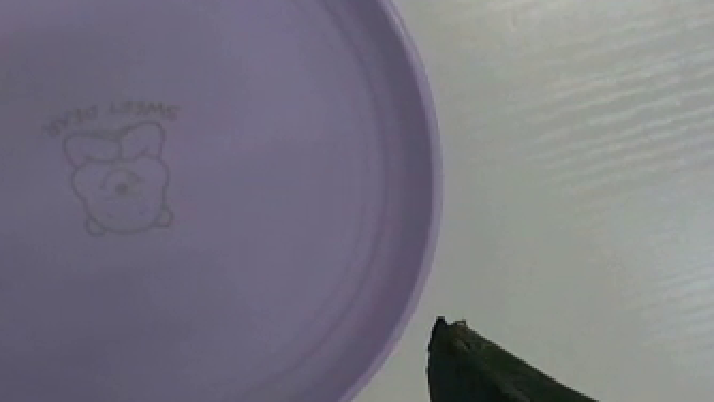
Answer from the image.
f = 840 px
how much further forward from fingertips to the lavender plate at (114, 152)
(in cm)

Roughly 11.6 centimetres

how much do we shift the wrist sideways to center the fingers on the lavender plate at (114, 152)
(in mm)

Left by 33 millimetres

